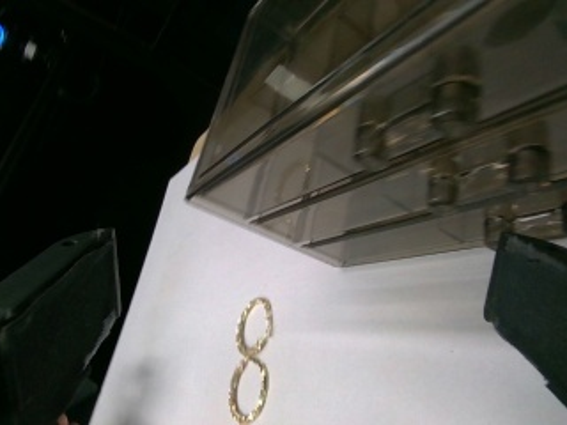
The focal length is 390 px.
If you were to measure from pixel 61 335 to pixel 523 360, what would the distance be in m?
0.15

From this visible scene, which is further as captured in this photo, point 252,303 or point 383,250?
point 252,303

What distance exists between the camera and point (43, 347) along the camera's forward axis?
6.1 centimetres

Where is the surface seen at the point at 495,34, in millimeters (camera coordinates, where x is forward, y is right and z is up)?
(80, 42, 36)

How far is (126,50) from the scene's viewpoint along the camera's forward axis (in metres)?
1.31

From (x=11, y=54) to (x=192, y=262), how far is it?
4.051 feet

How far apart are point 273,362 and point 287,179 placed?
15.5 centimetres

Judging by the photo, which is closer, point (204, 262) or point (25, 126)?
point (204, 262)

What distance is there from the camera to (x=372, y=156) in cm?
11.0

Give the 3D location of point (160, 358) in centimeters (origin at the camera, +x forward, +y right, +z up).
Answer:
(43.3, -14.1, -16.8)

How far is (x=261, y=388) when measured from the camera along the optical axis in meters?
0.26

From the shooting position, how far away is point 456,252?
0.17 metres

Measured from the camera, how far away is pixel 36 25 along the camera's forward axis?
127.5 centimetres

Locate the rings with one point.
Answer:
(254, 365)

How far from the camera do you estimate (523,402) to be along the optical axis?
13.4cm

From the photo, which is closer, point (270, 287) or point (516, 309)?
point (516, 309)

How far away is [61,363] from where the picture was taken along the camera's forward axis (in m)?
0.07

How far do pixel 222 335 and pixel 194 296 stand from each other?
0.10 metres
